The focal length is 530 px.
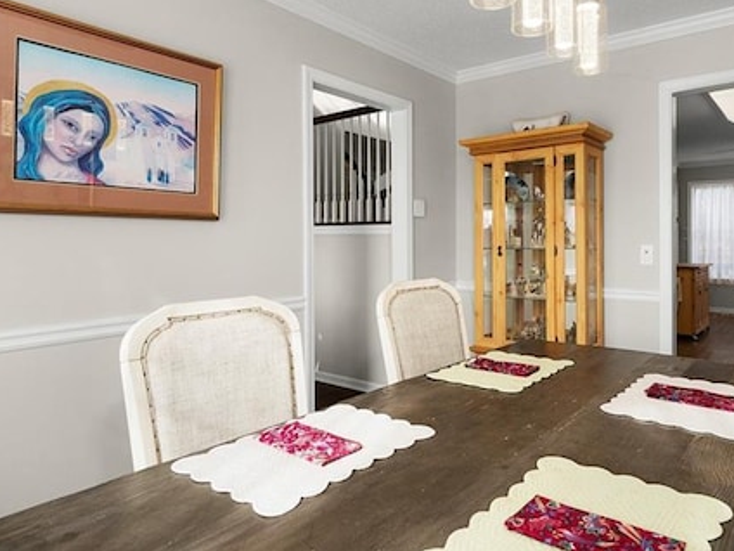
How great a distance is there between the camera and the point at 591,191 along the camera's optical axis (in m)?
3.07

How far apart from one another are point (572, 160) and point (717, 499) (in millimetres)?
2527

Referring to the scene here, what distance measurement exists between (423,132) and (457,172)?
0.45 m

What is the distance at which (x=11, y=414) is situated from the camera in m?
2.02

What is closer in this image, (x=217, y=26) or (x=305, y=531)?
(x=305, y=531)

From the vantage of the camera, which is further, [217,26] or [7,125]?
[217,26]

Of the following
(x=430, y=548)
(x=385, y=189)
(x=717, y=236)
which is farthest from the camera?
(x=717, y=236)

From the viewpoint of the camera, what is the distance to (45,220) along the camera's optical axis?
2048 mm

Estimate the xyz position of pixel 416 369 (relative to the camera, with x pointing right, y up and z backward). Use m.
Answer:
(0.19, -0.34, -1.96)

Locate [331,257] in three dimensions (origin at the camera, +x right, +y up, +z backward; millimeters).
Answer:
(-266, 157, -4382)

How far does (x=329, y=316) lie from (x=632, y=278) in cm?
237

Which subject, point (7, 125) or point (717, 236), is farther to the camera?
point (717, 236)

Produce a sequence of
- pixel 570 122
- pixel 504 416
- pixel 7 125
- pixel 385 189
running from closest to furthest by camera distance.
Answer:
1. pixel 504 416
2. pixel 7 125
3. pixel 570 122
4. pixel 385 189

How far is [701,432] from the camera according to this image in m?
1.14

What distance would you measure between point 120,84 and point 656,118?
110 inches

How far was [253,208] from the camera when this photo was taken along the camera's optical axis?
2671 mm

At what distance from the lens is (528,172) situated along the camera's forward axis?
3309 millimetres

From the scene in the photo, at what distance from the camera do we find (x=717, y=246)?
7.70 m

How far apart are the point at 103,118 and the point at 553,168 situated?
2360 mm

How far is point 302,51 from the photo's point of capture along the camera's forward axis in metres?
2.84

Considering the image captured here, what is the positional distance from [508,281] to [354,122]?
72.9 inches

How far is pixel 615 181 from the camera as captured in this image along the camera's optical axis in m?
3.11

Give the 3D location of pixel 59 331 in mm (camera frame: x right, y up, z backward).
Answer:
(-1091, -195, -2095)
